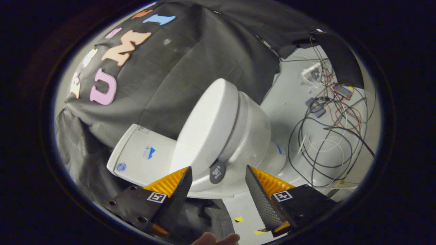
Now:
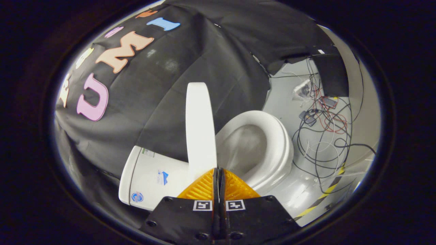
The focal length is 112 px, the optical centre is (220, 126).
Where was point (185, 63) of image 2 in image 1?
[183, 50]
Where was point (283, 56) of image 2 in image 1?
[294, 41]
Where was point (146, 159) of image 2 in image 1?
[139, 135]
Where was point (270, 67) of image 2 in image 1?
[282, 51]
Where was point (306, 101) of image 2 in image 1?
[316, 87]
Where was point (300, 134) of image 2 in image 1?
[304, 125]
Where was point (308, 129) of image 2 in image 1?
[314, 121]
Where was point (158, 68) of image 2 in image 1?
[157, 56]
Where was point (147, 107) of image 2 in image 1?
[148, 91]
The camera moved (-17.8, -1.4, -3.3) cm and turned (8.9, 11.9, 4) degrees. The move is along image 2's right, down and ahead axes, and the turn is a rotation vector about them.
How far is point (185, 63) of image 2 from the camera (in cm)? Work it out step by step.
Match in image 1: (183, 50)
Lens distortion: too large to triangulate
Depth ≈ 59.9 cm
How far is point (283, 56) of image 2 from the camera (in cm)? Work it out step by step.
Match in image 1: (294, 41)
Lens distortion: too large to triangulate
Depth ≈ 84.4 cm
